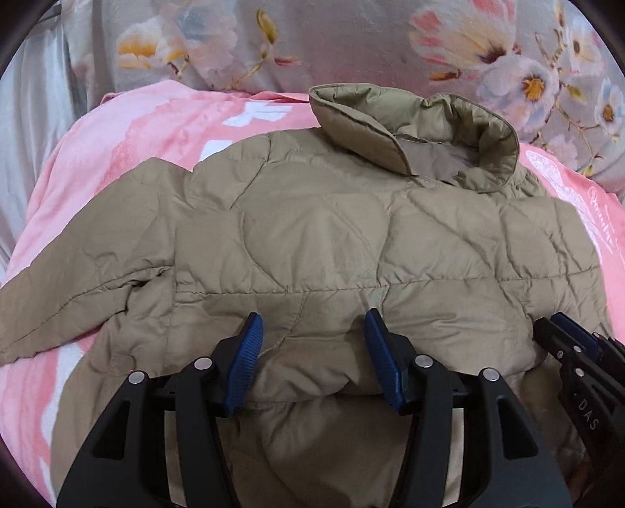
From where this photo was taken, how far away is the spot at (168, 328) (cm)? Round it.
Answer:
About 11 centimetres.
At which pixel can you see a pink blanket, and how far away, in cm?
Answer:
(129, 137), 24 centimetres
